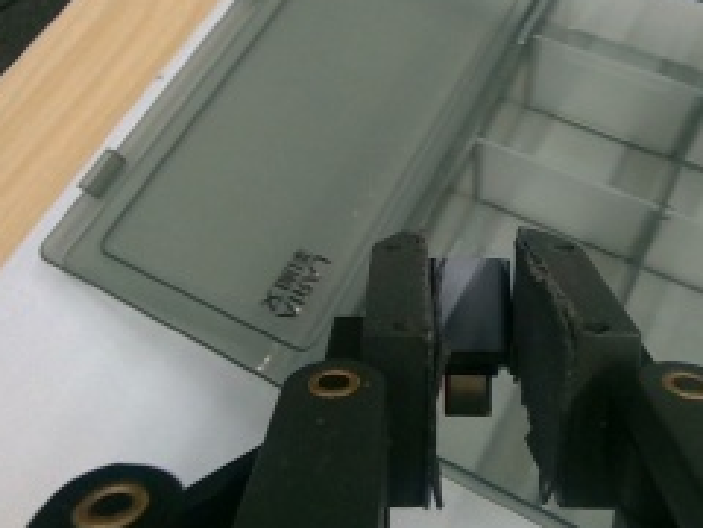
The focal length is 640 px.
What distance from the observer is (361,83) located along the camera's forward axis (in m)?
0.272

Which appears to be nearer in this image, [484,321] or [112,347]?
[484,321]

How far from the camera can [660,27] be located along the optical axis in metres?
0.233

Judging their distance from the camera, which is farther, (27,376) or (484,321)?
(27,376)

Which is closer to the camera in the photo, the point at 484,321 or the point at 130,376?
the point at 484,321

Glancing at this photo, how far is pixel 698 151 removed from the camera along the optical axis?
225mm

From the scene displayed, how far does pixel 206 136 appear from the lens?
0.276 meters

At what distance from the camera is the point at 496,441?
8.26 inches

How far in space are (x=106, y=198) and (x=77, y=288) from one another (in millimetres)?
39

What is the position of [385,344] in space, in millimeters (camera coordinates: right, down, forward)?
(4, 10, 76)

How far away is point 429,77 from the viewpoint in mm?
266

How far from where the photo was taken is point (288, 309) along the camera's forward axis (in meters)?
0.224

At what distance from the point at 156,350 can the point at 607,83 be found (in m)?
0.193

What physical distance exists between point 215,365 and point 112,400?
3.9 centimetres

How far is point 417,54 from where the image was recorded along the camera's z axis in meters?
0.272

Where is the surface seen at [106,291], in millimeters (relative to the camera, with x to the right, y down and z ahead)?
(-93, 10, 255)

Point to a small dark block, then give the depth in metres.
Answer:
(470, 297), 0.095 metres

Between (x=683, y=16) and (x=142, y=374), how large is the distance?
0.242 m
